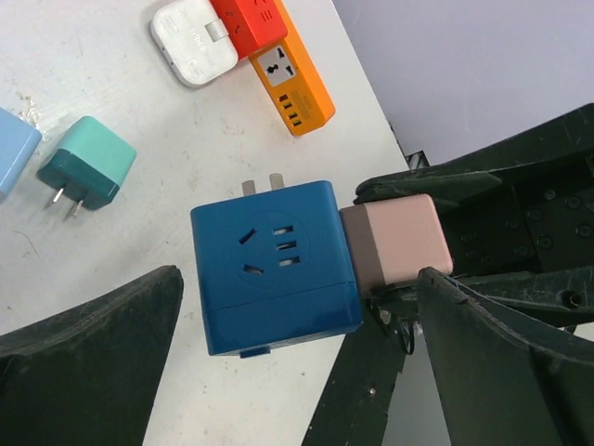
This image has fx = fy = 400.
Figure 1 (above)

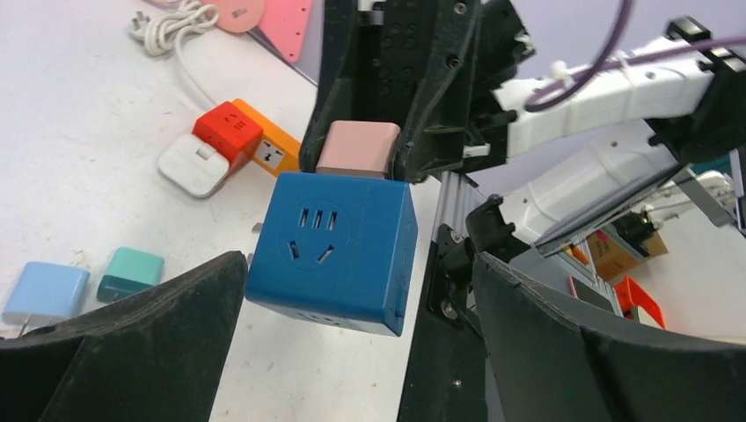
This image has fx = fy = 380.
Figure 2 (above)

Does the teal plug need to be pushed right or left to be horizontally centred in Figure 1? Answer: Right.
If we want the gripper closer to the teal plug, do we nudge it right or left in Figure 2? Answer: Left.
